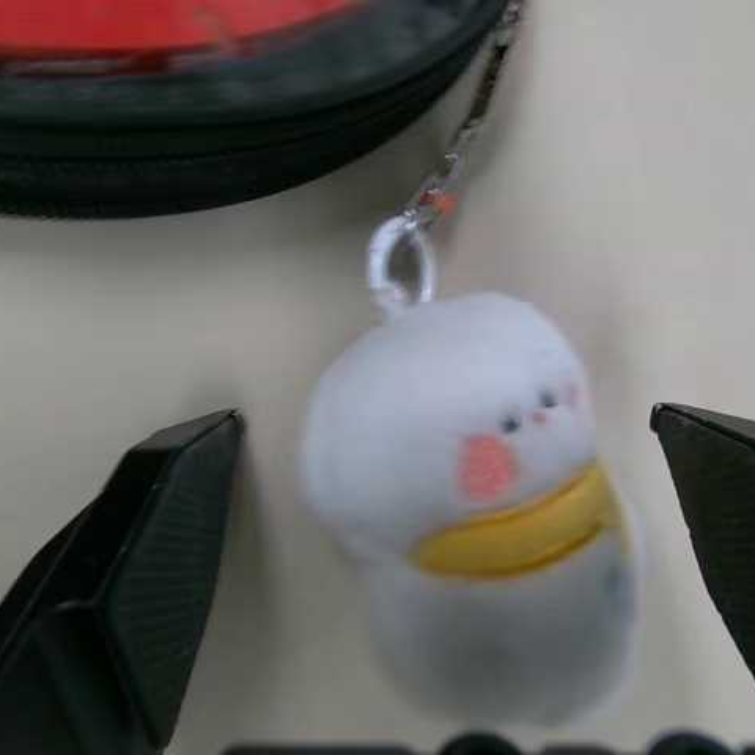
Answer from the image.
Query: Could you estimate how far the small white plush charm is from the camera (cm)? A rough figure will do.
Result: 8
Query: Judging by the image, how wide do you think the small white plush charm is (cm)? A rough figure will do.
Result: 4
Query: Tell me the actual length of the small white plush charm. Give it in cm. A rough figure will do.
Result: 6
